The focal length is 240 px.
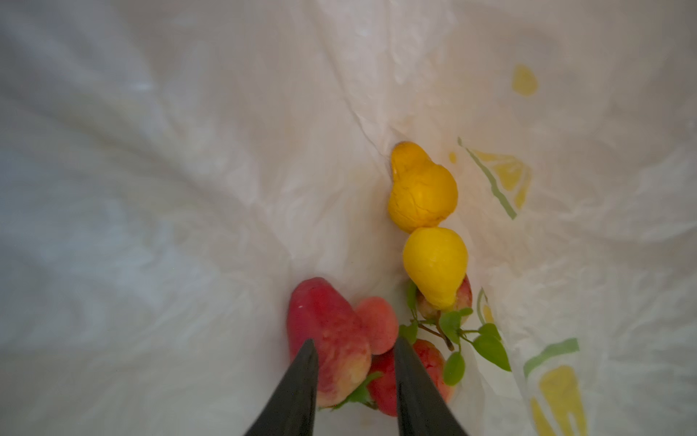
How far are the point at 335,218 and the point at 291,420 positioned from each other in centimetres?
15.6

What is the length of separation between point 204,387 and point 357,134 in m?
0.208

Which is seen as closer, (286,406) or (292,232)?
(286,406)

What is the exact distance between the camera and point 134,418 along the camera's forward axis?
0.123 m

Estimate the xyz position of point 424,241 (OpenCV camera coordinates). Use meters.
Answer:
(0.051, 0.020, 0.181)

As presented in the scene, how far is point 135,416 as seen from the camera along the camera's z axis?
12.3cm

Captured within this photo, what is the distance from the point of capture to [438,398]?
6.5 cm

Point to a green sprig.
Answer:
(493, 351)

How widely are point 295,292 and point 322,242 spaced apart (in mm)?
44

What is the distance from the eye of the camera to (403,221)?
0.212 meters

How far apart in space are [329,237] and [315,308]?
2.53 inches

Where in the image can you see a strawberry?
(380, 380)

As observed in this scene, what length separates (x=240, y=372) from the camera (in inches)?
6.05

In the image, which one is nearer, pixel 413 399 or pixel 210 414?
pixel 413 399

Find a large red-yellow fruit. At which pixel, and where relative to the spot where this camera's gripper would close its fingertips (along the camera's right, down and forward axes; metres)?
[324, 331], offset (-0.017, 0.015, 0.047)

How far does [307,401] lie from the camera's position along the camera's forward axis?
0.249 ft

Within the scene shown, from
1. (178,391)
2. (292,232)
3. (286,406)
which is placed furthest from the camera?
(292,232)

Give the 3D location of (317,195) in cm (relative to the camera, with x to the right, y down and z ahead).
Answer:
(-3.1, -1.2, 20.1)

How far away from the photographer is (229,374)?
150mm

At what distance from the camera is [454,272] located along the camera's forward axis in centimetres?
17.7
